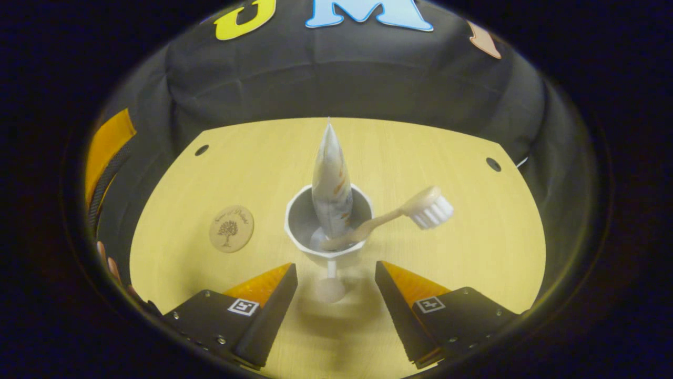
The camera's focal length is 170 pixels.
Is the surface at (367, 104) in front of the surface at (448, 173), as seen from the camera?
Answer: No.
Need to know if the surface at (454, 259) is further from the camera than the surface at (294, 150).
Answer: No.
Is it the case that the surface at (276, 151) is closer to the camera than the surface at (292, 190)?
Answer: No.
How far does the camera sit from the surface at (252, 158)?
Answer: Close to 32 centimeters.
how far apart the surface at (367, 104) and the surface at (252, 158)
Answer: I'd say 34 centimeters.
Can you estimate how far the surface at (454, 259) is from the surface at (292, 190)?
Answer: 27 centimeters
